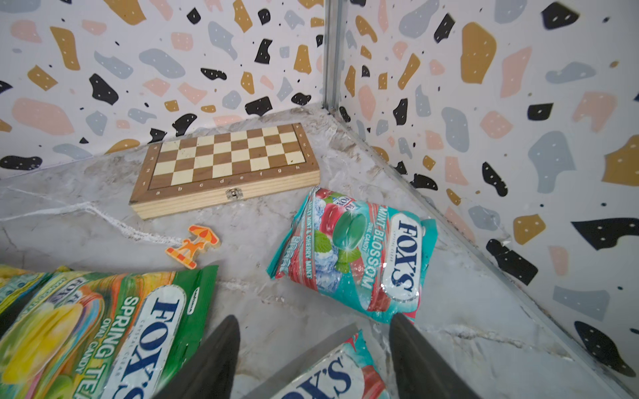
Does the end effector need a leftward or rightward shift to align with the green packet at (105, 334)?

Left

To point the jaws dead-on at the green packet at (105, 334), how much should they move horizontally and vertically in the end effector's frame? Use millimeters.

Left by 169 millimeters and down by 87 millimeters

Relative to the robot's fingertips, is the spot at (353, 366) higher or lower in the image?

Lower

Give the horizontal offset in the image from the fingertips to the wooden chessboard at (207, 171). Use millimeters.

Left by 143 millimeters

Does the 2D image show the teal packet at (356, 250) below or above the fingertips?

Above

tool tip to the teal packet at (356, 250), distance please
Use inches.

5.1 inches

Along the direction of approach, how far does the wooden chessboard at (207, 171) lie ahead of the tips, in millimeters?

229 millimeters

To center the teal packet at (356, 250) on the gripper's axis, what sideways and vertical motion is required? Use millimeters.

Right by 43 millimeters and down by 53 millimeters

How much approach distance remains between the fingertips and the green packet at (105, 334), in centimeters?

5.5 centimeters

